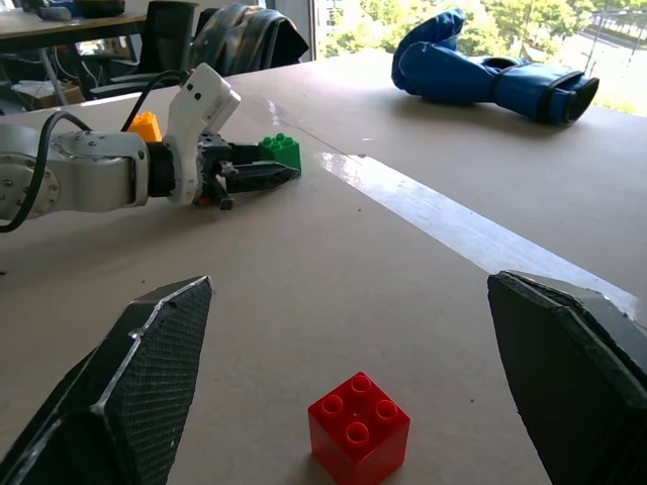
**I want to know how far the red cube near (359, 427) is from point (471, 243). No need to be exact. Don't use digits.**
Twenty centimetres.

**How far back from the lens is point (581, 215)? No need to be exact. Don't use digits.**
Thirty-three centimetres.

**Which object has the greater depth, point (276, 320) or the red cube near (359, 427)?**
Point (276, 320).

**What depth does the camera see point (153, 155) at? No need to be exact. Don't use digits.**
Thirty-two centimetres.

